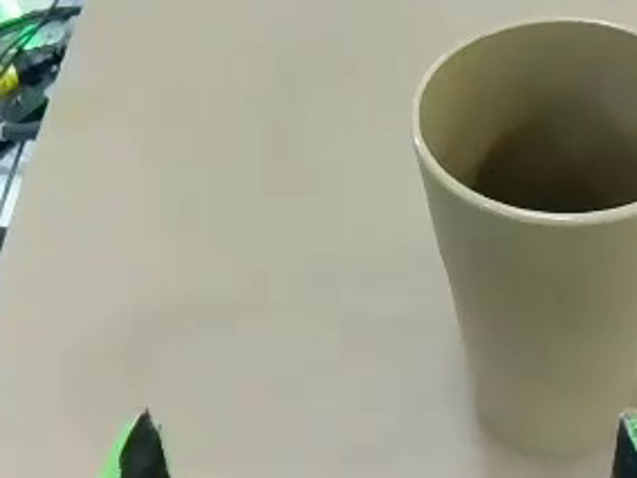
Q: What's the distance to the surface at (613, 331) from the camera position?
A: 231 mm.
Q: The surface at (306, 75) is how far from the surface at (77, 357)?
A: 225 mm.
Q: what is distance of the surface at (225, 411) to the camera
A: 356 mm.
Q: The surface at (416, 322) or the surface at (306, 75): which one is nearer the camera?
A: The surface at (416, 322).
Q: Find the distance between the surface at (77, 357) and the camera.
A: 392 mm.
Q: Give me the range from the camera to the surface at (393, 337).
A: 364 mm.
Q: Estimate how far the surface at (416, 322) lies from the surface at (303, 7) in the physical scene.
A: 277 mm.
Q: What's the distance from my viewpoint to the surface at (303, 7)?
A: 551 mm.
